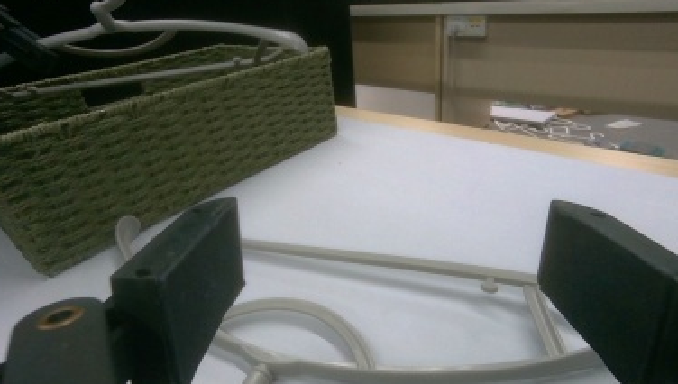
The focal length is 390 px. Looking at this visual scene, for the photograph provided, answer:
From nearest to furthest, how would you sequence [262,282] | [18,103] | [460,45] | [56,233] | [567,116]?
1. [262,282]
2. [56,233]
3. [18,103]
4. [460,45]
5. [567,116]

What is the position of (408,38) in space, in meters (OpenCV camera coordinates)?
(0.289, -0.636, 1.611)

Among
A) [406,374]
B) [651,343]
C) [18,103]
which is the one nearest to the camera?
[651,343]

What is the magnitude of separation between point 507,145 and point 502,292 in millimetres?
308

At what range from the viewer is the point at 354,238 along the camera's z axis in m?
0.345

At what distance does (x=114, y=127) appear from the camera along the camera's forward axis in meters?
0.351

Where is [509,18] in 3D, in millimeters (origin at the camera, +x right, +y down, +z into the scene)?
(621, -631, 1395)

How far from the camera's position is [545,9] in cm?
122.9

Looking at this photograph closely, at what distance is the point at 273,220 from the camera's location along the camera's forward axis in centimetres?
38.4

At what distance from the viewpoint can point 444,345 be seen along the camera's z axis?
0.238 meters

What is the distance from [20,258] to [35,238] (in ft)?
0.223

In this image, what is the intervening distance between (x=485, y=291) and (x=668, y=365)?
0.211m

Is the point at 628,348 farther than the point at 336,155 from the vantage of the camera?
No

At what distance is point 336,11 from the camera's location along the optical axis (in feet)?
3.351

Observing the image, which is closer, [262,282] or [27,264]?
[262,282]

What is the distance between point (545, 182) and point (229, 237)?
14.96 inches

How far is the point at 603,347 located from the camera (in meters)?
0.079

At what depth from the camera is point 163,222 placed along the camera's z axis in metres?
0.403

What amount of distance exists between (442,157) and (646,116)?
4.344 feet

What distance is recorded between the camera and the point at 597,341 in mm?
81

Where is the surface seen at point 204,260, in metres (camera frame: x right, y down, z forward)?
(-0.027, 0.014, 0.080)

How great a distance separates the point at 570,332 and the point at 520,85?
1.476m
